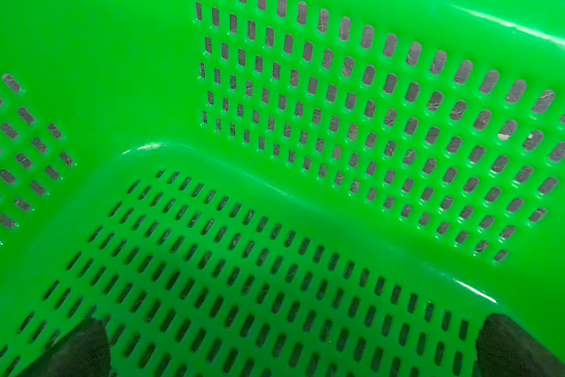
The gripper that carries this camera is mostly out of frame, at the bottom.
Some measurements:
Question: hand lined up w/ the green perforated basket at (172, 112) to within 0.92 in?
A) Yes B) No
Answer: B

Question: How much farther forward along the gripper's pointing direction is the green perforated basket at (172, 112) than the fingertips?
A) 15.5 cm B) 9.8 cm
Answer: B

